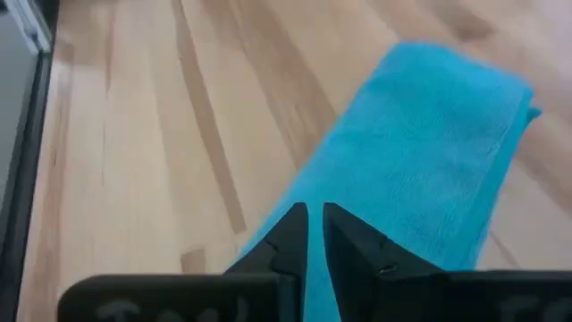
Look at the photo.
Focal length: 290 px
Query: I need to know which of pixel (257, 218) and pixel (202, 26) is farther from the camera.
Result: Pixel (202, 26).
Query: How far away does pixel (513, 261) sit from the point where this was shot in millimetres? A rough figure will do. Write numbers in words.
Result: One hundred fifty-eight millimetres.
Query: What depth would a depth sensor at the camera report for pixel (463, 244) in millimetres? A rough figure will do. Write numbers in words.
Result: One hundred forty-nine millimetres.
Query: Compute the depth of pixel (547, 126) in camera coordinates. In millimetres, please. A rough figure will do. Write numbers in words.
Result: Two hundred millimetres.
Query: Okay, pixel (109, 109) versus pixel (248, 209): which one's closer to the camera?
Result: Pixel (248, 209).
